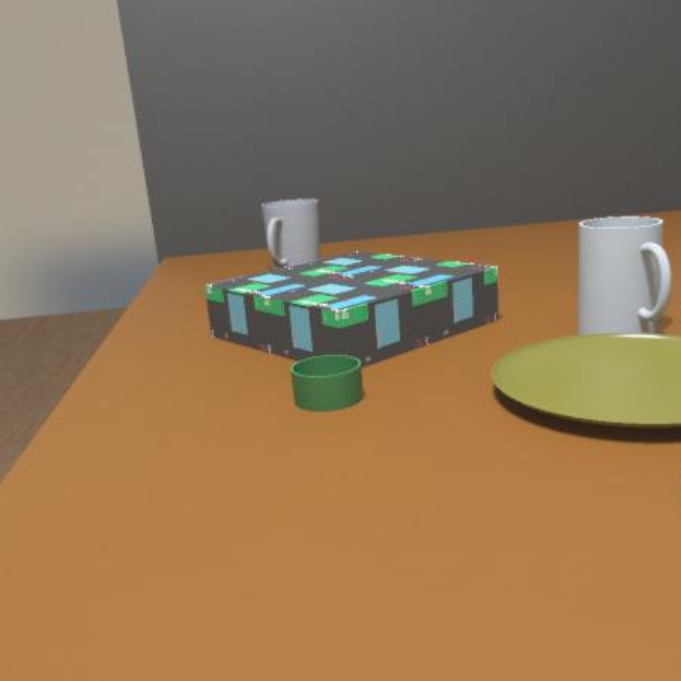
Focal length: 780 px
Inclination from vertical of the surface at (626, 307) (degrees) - 0 degrees
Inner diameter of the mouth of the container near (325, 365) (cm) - 5.5 centimeters
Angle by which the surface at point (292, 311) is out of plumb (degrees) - 1 degree
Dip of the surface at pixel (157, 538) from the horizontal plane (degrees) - 0 degrees
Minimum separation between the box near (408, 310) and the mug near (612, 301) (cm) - 9.4 centimeters
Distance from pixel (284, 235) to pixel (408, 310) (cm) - 45.4 centimeters
